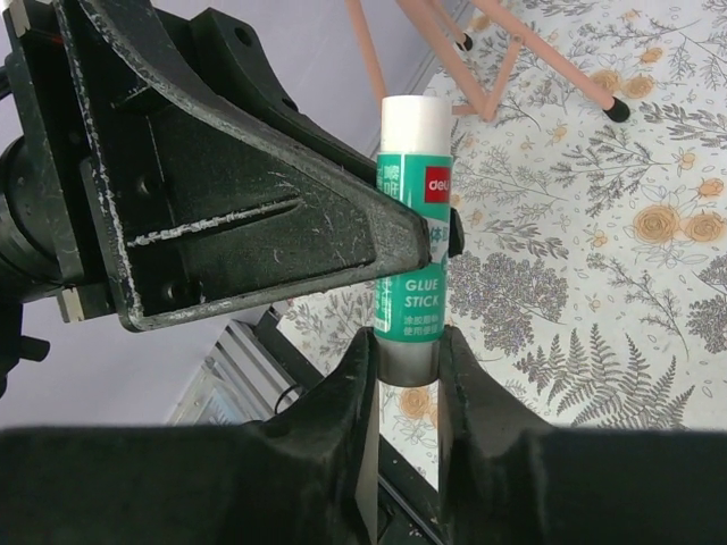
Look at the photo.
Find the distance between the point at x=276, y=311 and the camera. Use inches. 29.8 inches or so.
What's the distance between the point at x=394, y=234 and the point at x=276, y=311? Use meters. Around 0.659 meters, point to point.
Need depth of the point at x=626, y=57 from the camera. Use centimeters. That's 51.1 centimeters.
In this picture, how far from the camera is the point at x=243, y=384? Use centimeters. 72.1 centimeters from the camera.
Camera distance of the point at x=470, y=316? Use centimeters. It's 52.7 centimeters away.
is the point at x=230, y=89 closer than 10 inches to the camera Yes
